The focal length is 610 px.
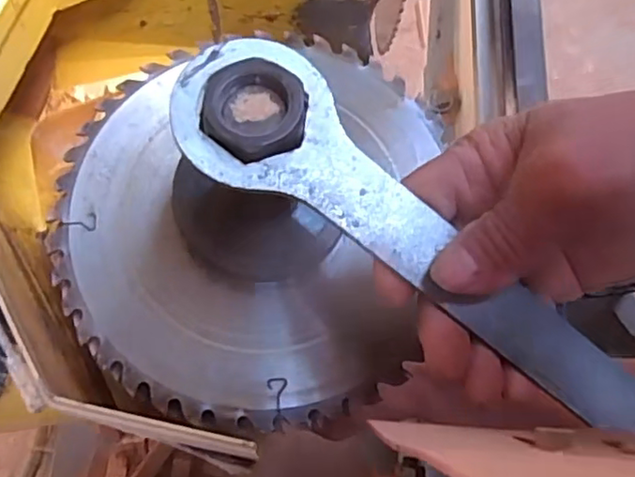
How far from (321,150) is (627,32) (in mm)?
1510

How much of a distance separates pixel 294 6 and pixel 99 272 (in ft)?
0.689

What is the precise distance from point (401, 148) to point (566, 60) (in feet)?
4.160

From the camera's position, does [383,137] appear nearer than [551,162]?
No

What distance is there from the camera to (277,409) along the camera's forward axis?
0.321 meters

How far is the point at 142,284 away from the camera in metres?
0.340

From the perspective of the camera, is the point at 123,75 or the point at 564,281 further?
the point at 123,75

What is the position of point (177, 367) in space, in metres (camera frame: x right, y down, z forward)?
(-0.075, 0.069, 0.325)

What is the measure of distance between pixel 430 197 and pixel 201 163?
0.095 meters

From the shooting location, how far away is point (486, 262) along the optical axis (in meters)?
0.233

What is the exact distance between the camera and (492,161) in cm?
24.6

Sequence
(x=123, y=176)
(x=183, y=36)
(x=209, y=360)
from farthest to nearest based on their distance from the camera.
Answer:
(x=183, y=36), (x=123, y=176), (x=209, y=360)

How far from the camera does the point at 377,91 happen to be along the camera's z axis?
388mm

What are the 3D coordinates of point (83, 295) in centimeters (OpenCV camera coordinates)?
(-13.0, 3.1, 33.5)

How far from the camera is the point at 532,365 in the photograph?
0.807ft

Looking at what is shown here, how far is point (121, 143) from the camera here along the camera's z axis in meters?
0.369

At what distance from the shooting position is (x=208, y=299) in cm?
33.9

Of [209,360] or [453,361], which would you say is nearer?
[453,361]

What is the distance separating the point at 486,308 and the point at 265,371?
132 millimetres

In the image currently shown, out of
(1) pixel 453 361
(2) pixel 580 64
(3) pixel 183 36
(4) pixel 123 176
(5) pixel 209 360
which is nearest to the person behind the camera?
(1) pixel 453 361

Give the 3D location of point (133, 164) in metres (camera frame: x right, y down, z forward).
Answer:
(-0.110, -0.044, 0.365)

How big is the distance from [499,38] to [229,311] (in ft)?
1.265

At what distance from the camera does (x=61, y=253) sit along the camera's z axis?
1.134 feet
